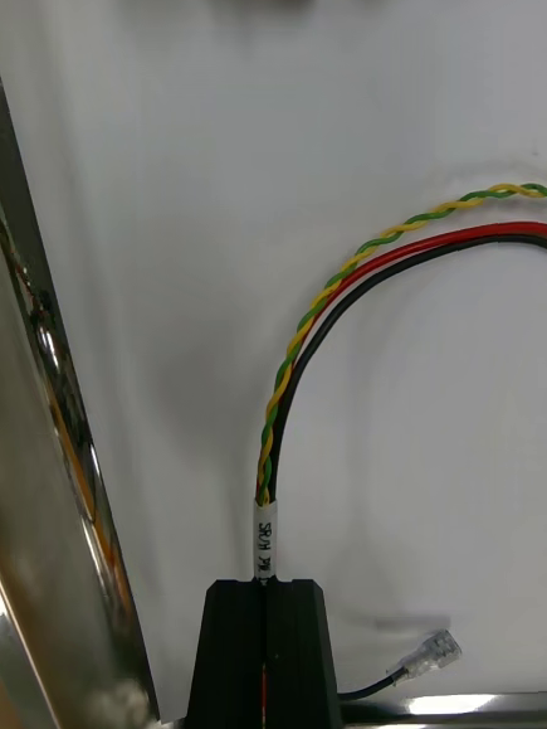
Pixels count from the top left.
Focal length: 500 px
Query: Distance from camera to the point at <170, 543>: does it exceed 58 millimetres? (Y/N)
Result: Y.
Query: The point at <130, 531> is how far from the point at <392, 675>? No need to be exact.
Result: 94 millimetres.
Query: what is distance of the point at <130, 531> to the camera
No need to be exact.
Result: 133 millimetres.
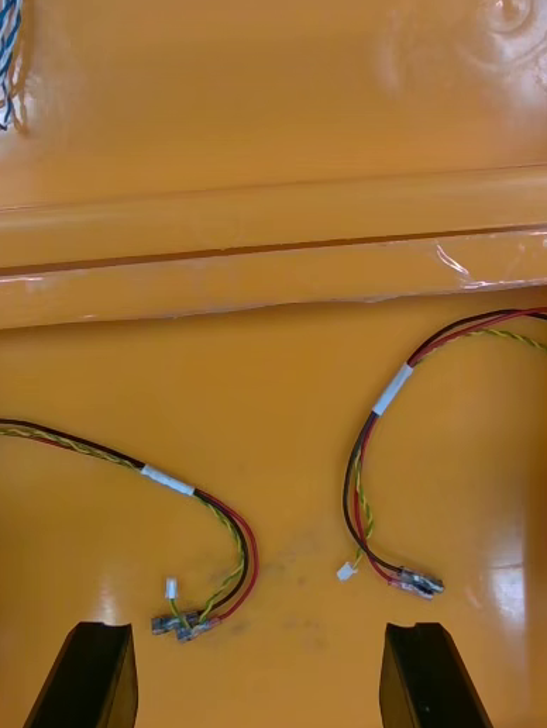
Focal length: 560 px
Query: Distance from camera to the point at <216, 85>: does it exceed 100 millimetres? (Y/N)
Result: Y.
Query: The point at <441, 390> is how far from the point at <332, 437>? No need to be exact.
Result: 50 millimetres.
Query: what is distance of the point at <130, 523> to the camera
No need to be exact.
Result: 246 millimetres.
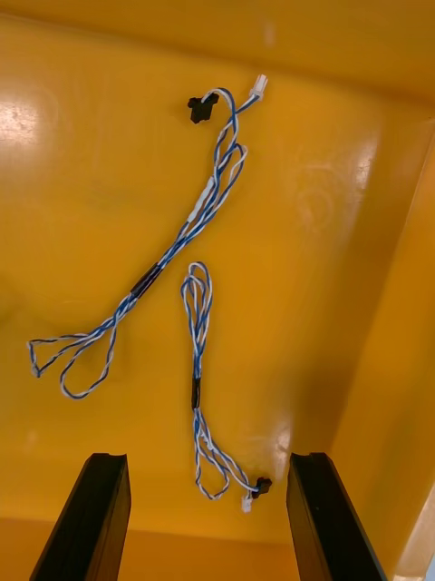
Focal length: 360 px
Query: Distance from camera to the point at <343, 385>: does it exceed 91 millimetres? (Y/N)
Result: Y.
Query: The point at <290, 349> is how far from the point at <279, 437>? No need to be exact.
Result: 56 millimetres.
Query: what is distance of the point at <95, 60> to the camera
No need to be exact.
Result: 148 millimetres.
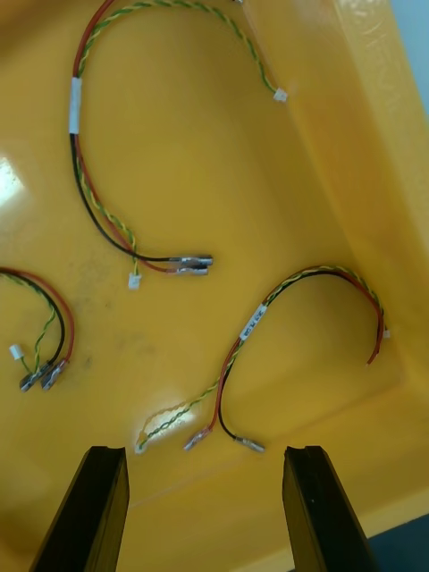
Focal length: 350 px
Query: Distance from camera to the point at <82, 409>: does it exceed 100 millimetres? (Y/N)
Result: Y.
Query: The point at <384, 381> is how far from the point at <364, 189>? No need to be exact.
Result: 132 millimetres.
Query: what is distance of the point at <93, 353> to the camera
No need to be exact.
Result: 204 millimetres.
